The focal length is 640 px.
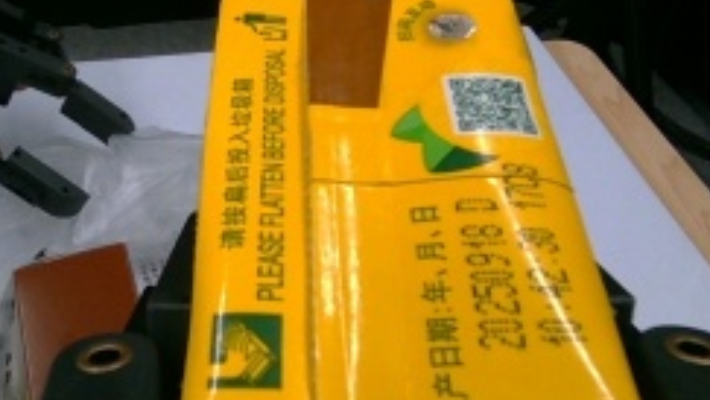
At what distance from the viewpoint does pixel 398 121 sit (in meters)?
0.09

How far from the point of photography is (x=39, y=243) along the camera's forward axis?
0.967ft

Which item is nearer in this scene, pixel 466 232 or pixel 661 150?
pixel 466 232

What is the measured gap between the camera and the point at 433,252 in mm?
74

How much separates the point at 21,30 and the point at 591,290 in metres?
0.32

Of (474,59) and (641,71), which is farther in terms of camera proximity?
(641,71)

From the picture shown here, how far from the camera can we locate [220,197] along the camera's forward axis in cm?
7.8

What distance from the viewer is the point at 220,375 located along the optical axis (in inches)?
2.55

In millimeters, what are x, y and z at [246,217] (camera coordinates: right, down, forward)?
(-13, 2, 76)

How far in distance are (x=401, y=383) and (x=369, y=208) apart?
0.02 metres

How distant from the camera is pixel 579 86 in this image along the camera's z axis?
1.736 feet

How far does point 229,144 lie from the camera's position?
0.271 feet

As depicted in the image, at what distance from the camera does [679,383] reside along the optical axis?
68mm

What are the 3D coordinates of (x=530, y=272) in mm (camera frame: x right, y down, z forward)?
(19, 8, 72)

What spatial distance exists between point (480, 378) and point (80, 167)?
0.29 metres

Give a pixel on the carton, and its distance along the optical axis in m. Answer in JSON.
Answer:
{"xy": [392, 235], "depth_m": 0.075}

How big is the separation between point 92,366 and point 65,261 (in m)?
0.23
